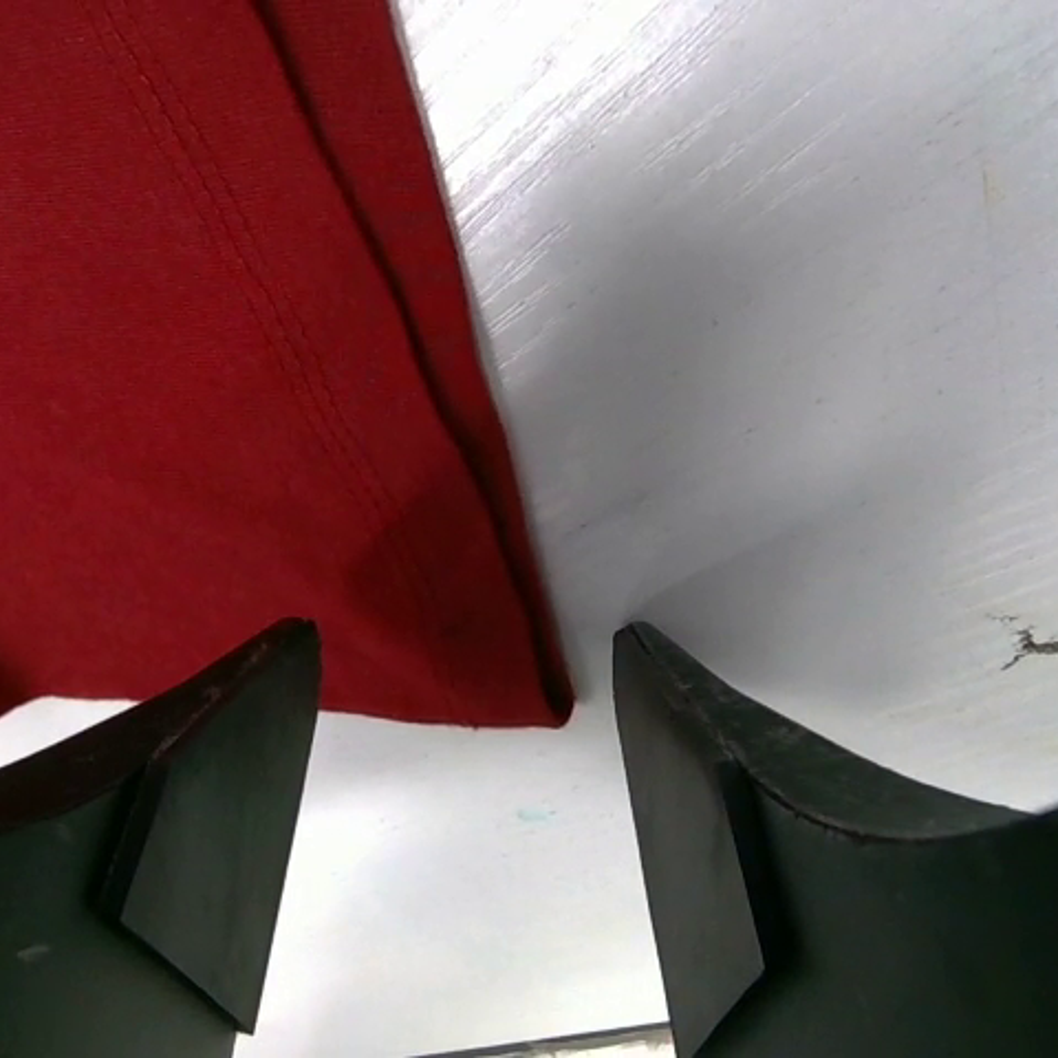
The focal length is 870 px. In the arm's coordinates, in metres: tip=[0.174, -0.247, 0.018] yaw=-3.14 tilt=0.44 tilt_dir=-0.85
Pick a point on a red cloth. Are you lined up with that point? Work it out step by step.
Red cloth: at (139, 397)
Going straight down, the gripper lands at: (468, 623)
Error right in the picture: about -0.058 m
Error up in the picture: about 0.036 m
Picture right, in the arm's axes = (cos(yaw), sin(yaw)) = (cos(-3.14), sin(-3.14)) = (-1.000, -0.002)
Picture up, in the arm's axes = (-sin(yaw), cos(yaw)) = (0.002, -1.000)
Move = error right * picture right + error up * picture up = -0.058 * (-1.000, -0.002) + 0.036 * (0.002, -1.000) = (0.058, -0.036) m
Goal = tip + move = (0.174, -0.247) + (0.058, -0.036) = (0.232, -0.283) m
Length of the move = sqrt(0.058^2 + (-0.036)^2) = 0.068 m
Lined up (within 0.02 m)? 0.068 >= 0.02, so no
